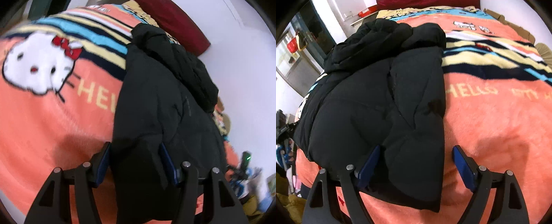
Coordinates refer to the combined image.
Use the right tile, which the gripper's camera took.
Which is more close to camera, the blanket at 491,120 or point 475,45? The blanket at 491,120.
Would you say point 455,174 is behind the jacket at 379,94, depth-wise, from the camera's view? No
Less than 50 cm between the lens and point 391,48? Yes
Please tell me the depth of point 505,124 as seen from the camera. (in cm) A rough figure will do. About 10 cm from the camera.
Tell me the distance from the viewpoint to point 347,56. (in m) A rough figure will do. Estimated at 0.20 m.
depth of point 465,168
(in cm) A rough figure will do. Roughly 7 cm.
